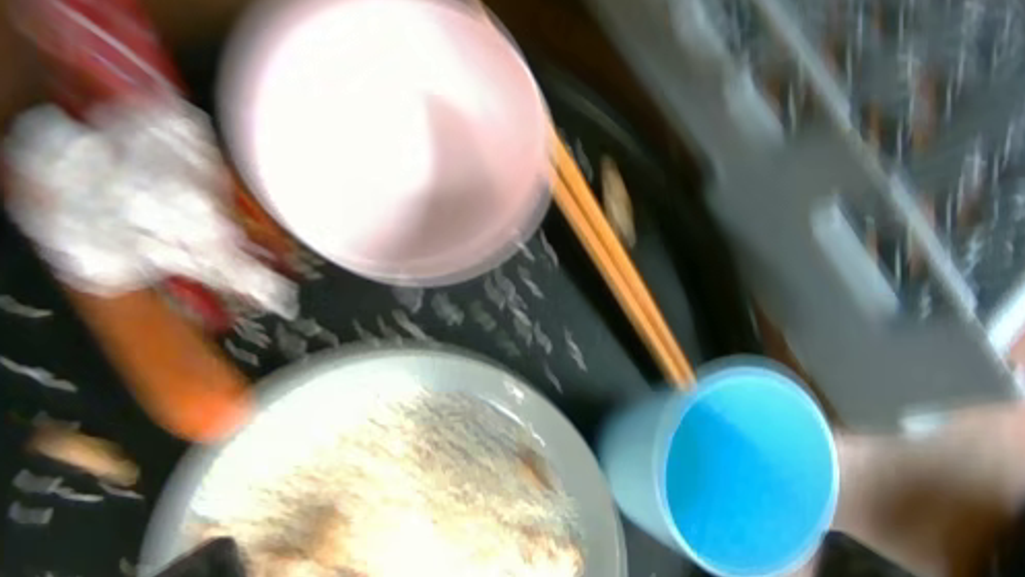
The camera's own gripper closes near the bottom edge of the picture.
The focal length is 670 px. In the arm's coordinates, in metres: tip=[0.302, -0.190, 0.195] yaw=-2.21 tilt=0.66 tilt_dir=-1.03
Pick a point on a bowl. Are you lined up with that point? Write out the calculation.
Bowl: at (359, 367)
Where the gripper would land, going straight down: (398, 482)
Error right in the image ≈ -0.017 m
Error up in the image ≈ 0.047 m
Image right, in the arm's axes = (cos(yaw), sin(yaw)) = (cos(-2.21), sin(-2.21)) = (-0.597, -0.803)
Image up, in the arm's axes = (-sin(yaw), cos(yaw)) = (0.803, -0.597)
Move = error right · image right + error up · image up = -0.017 · (-0.597, -0.803) + 0.047 · (0.803, -0.597) = (0.048, -0.014) m
Target = tip + move = (0.302, -0.190) + (0.048, -0.014) = (0.350, -0.204) m
Length of the move = √(0.048² + (-0.014)²) = 0.050 m
Lined up (within 0.02 m)? 0.050 ≥ 0.02, so no
